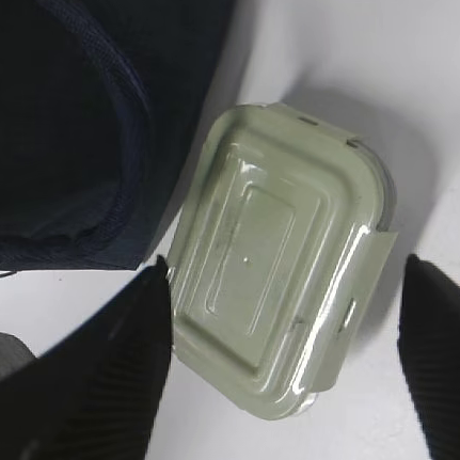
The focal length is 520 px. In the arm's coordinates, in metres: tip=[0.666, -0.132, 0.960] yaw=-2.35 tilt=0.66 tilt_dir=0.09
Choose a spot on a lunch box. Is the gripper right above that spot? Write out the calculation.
Lunch box: at (256, 237)
Going straight down, the gripper lands at: (447, 227)
Gap right in the picture ≈ -0.078 m
Gap up in the picture ≈ -0.002 m
Picture right, in the arm's axes = (cos(yaw), sin(yaw)) = (cos(-2.35), sin(-2.35)) = (-0.703, -0.711)
Picture up, in the arm's axes = (-sin(yaw), cos(yaw)) = (0.711, -0.703)
Move = gap right * picture right + gap up * picture up = -0.078 * (-0.703, -0.711) + (-0.002) * (0.711, -0.703) = (0.053, 0.057) m
Goal = tip + move = (0.666, -0.132) + (0.053, 0.057) = (0.719, -0.075) m
Distance to move = sqrt(0.053^2 + 0.057^2) = 0.078 m
Lined up (within 0.02 m)? 0.078 >= 0.02, so no
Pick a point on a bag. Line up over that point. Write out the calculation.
Bag: at (43, 108)
Going straight down, the gripper lands at: (447, 227)
Gap right in the picture ≈ -0.141 m
Gap up in the picture ≈ 0.056 m
Picture right, in the arm's axes = (cos(yaw), sin(yaw)) = (cos(-2.35), sin(-2.35)) = (-0.703, -0.711)
Picture up, in the arm's axes = (-sin(yaw), cos(yaw)) = (0.711, -0.703)
Move = gap right * picture right + gap up * picture up = -0.141 * (-0.703, -0.711) + 0.056 * (0.711, -0.703) = (0.139, 0.061) m
Goal = tip + move = (0.666, -0.132) + (0.139, 0.061) = (0.805, -0.071) m
Distance to move = sqrt(0.139^2 + 0.061^2) = 0.152 m
Lined up already (within 0.02 m)? 0.152 >= 0.02, so no
